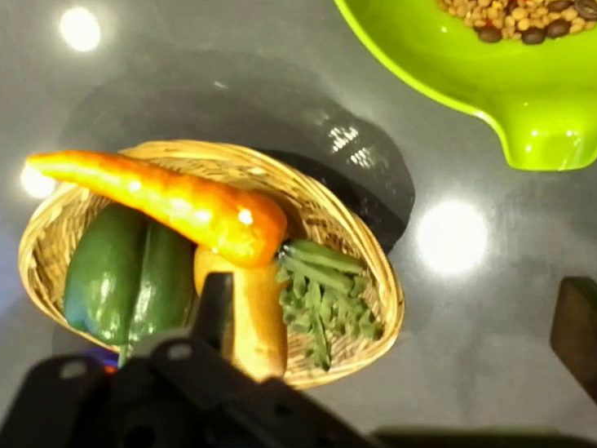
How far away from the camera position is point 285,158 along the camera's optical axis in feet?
1.237

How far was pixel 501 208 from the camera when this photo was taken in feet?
1.164

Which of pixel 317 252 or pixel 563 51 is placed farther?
pixel 317 252

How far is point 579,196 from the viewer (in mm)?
340

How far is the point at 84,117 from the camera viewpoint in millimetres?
403

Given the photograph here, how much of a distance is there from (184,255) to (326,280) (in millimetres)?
94

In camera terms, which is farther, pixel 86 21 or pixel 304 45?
pixel 86 21

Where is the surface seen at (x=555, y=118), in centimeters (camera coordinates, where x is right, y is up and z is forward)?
(10.7, 4.4, 25.2)

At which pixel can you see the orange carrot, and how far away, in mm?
(173,202), 308 mm

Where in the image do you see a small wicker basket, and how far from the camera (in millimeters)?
(391, 309), 318 millimeters

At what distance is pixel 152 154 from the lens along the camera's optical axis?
322mm

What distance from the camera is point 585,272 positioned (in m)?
0.359

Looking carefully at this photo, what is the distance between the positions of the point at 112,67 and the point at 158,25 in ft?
0.146

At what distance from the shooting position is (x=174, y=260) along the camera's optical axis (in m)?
0.357

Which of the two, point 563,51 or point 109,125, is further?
point 109,125

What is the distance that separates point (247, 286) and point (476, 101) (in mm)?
154

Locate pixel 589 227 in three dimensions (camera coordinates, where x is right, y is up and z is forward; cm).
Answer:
(16.7, -0.2, 34.6)

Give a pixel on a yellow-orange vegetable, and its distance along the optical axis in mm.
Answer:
(258,325), 329 mm

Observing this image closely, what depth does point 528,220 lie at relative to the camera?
354mm

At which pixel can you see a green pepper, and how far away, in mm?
[104,267], 345 mm

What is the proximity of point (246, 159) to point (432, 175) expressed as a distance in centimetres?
11.5
